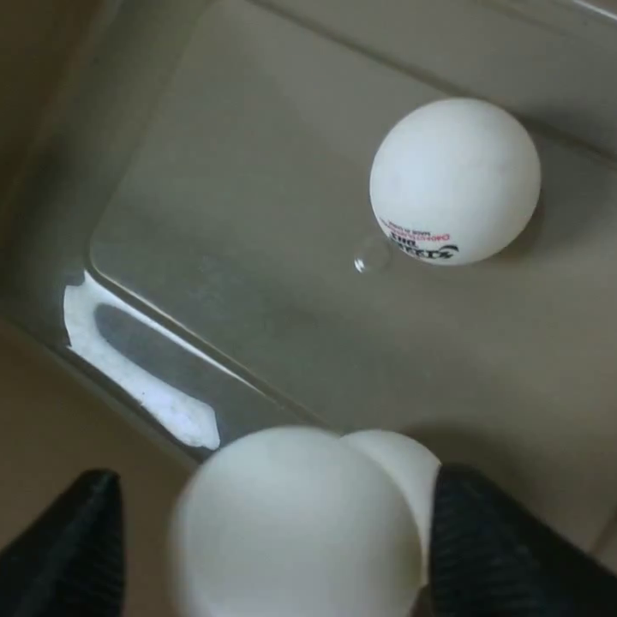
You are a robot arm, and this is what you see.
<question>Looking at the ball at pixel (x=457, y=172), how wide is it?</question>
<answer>0.037 meters</answer>
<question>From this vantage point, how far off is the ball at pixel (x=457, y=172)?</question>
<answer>0.167 meters</answer>
